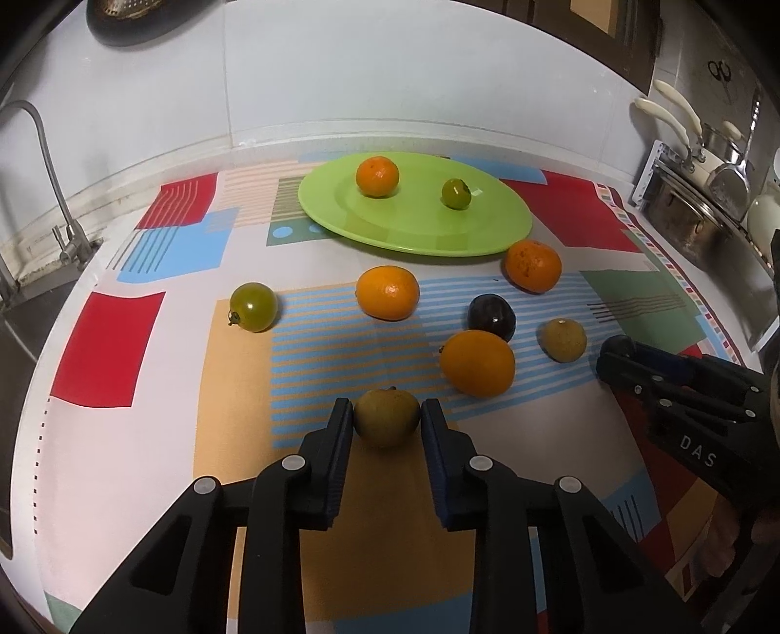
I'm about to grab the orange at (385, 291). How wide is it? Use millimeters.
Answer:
Looks like 35 mm.
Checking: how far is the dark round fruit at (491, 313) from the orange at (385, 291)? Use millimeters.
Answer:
approx 57 mm
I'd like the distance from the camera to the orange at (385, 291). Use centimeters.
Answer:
About 15.7 cm from the camera.
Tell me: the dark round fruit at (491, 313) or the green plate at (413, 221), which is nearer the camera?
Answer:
Pretty sure it's the dark round fruit.
